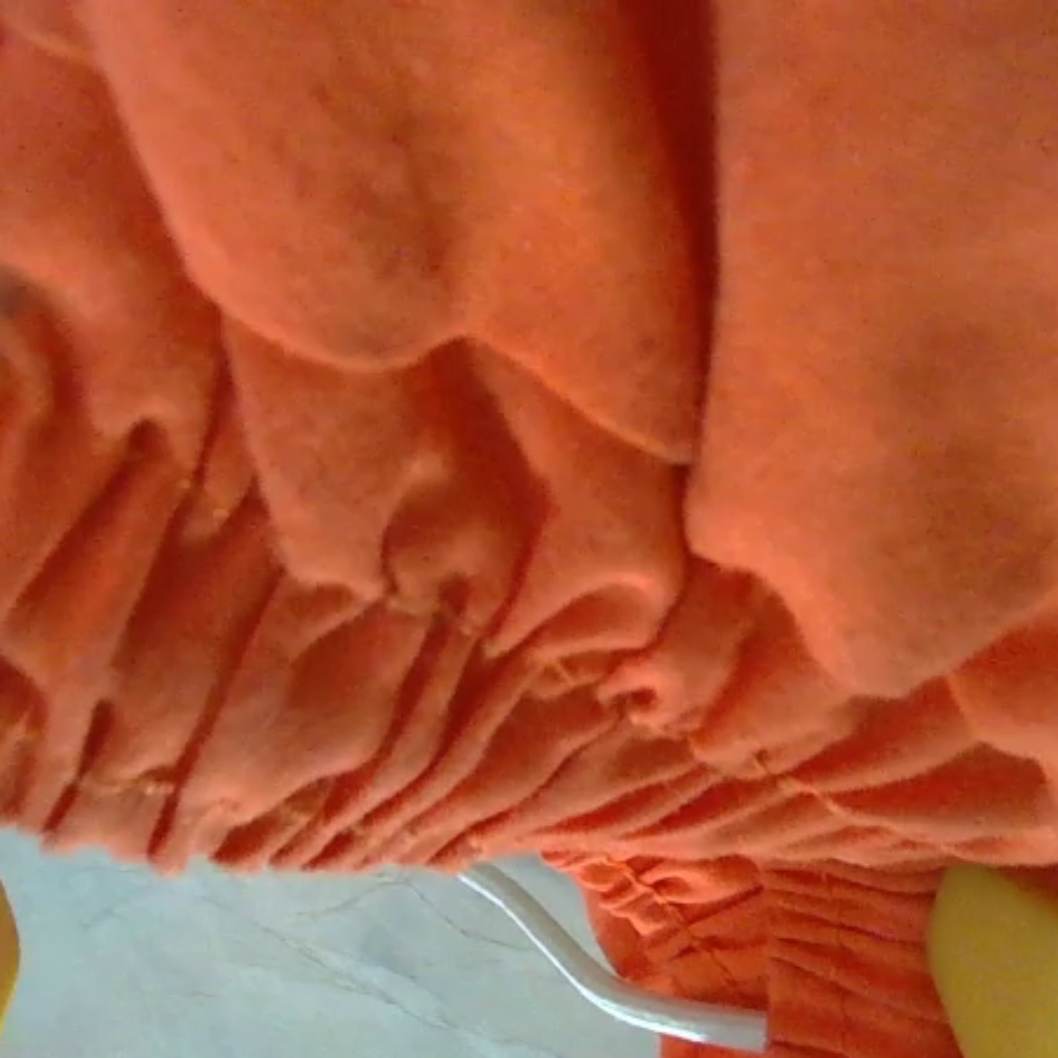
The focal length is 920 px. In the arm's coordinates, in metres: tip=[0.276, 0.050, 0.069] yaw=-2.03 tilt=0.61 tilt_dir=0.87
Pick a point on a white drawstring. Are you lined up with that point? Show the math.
White drawstring: at (740, 1031)
Going straight down, the gripper lands at: (689, 692)
Gap right in the picture ≈ 0.022 m
Gap up in the picture ≈ -0.022 m
Picture right, in the arm's axes = (cos(yaw), sin(yaw)) = (cos(-2.03), sin(-2.03)) = (-0.443, -0.896)
Picture up, in the arm's axes = (-sin(yaw), cos(yaw)) = (0.896, -0.443)
Move = gap right · picture right + gap up · picture up = 0.022 · (-0.443, -0.896) + (-0.022) · (0.896, -0.443) = (-0.029, -0.010) m
Target = tip + move = (0.276, 0.050) + (-0.029, -0.010) = (0.247, 0.040) m
Distance to move = √((-0.029)² + (-0.010)²) = 0.031 m
Lined up (within 0.02 m)? 0.031 ≥ 0.02, so no
